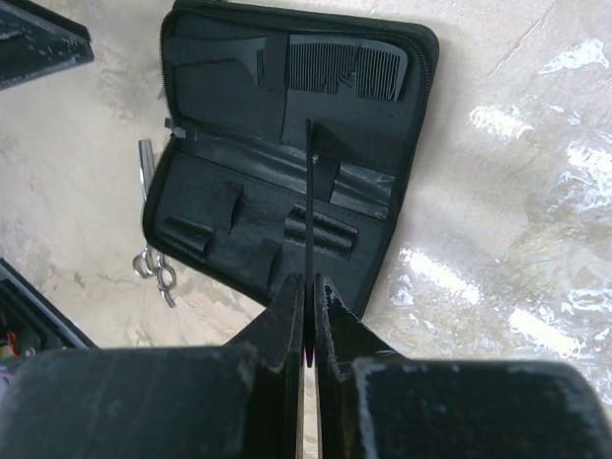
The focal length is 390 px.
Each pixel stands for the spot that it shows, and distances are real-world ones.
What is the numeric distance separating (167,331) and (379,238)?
270mm

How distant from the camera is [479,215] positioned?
24.2cm

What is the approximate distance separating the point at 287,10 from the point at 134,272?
0.308 meters

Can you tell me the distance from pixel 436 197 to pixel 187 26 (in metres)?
0.232

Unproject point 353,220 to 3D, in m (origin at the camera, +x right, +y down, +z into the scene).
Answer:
(0.034, -0.006, 0.273)

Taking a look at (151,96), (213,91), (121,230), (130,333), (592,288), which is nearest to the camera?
(592,288)

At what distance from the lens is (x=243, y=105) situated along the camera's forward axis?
0.301 metres

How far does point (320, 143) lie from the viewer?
0.278 meters

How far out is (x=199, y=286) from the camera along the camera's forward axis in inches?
14.91

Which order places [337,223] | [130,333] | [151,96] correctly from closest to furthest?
[337,223], [151,96], [130,333]

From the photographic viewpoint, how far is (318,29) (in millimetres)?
252

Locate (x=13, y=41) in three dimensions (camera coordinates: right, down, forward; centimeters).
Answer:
(-16.6, -10.7, 22.3)

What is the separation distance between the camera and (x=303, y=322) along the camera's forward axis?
0.321 ft

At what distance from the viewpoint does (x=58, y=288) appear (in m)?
0.512

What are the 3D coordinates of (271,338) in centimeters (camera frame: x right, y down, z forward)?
(-0.7, 2.4, 8.4)

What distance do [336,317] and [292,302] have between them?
16 millimetres

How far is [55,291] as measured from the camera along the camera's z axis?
51.8 centimetres

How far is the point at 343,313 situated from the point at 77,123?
440 mm

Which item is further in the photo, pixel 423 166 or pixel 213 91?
pixel 213 91

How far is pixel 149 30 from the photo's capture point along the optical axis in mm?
351

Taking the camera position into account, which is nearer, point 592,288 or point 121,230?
point 592,288

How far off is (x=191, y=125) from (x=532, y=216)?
26.9 centimetres

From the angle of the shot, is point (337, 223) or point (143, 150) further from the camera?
point (143, 150)
